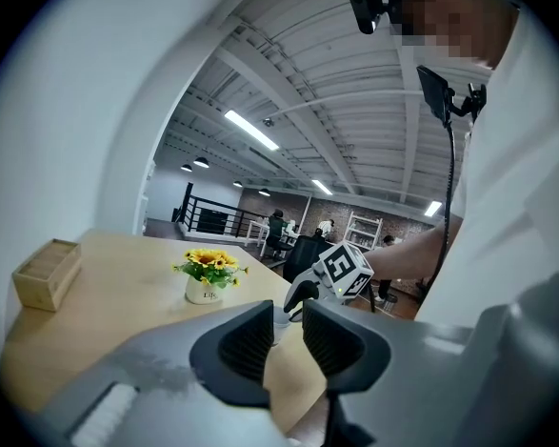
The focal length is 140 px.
**Depth-wise, the point at column 254, row 114 or the point at column 388, row 220: which comes first?**
the point at column 254, row 114

**Out of the point at column 269, row 160 and the point at column 326, row 252, which is closer in?**
the point at column 326, row 252

**depth of the point at column 355, row 237
Roughly is fine.**
12ft

**Which of the point at column 288, row 206 and the point at column 301, row 329 is the camera farther from?**
the point at column 288, row 206

**I want to know how far the point at column 254, row 114 is from the point at column 288, row 206. Roughly is fine.**
9ft

**Please compute the straight-line distance between the point at column 301, row 329 and the point at column 326, row 252. Roughly is fine.**
1ft

**Distance, the point at column 269, row 160 to the point at column 388, row 220? Roughly is fine.**
12ft

